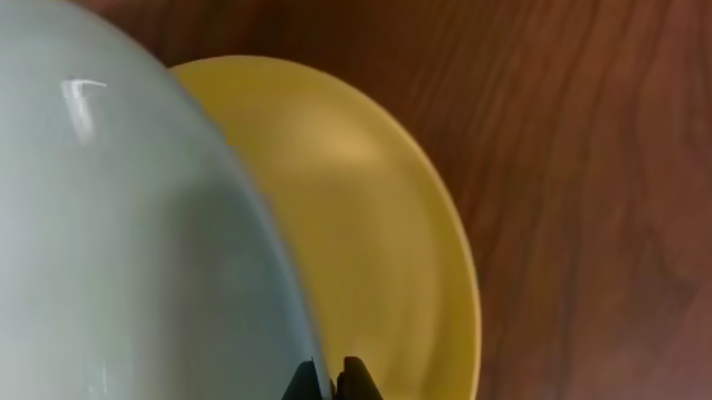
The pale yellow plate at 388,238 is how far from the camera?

Somewhere near 0.162 meters.

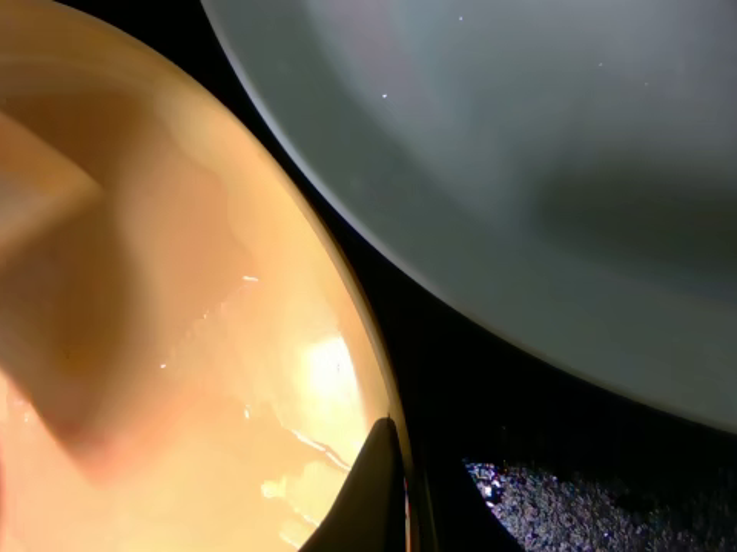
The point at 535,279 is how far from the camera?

Somewhere near 0.078 meters.

